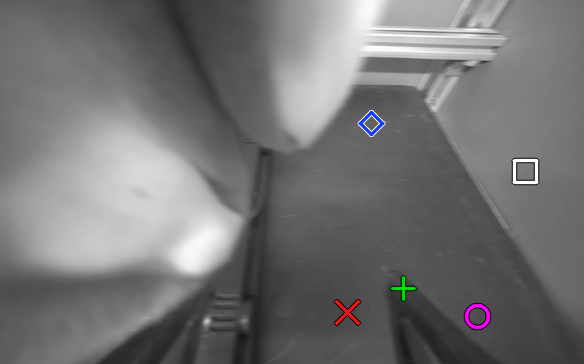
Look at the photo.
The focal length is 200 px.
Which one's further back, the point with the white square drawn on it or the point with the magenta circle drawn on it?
The point with the white square drawn on it
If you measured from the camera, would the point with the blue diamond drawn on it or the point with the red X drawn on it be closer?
The point with the red X drawn on it
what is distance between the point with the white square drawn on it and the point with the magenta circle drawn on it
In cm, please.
17.7 centimetres
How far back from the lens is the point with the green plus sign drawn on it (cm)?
8.5 centimetres
